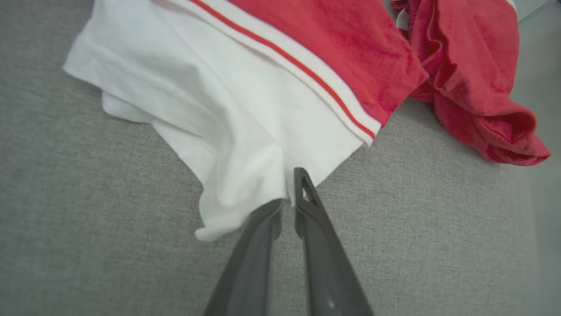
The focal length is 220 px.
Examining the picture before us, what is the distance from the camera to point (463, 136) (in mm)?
173

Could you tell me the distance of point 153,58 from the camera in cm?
9.1

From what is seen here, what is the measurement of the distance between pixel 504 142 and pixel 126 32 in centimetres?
23.8

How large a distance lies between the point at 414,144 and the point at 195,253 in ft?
0.54

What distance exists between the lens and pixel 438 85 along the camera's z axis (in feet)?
0.42

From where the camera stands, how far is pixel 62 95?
10.0cm

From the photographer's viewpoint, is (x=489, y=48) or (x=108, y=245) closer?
(x=108, y=245)

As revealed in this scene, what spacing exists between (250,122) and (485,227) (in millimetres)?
208

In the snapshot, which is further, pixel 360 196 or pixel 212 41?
pixel 360 196

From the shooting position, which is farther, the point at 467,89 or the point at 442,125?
the point at 442,125

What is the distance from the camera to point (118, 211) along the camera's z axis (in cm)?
9.9

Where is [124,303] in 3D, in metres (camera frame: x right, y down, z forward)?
(-0.070, 0.066, 0.094)

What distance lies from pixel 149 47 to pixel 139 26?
10 millimetres

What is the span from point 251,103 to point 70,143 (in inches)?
3.42

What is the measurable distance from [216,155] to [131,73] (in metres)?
0.05

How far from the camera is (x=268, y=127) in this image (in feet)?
0.36

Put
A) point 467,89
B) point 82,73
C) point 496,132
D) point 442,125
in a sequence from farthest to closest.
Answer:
point 442,125 > point 496,132 > point 467,89 > point 82,73

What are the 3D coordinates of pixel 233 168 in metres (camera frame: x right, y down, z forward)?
(-0.020, 0.005, 0.094)

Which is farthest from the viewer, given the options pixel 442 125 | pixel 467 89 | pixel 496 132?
pixel 442 125

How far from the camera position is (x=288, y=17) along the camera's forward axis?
0.368 feet

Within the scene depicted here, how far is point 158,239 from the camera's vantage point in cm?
10.2

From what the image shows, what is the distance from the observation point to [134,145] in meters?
0.10

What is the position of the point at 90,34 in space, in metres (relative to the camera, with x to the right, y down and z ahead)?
(-0.084, -0.054, 0.091)
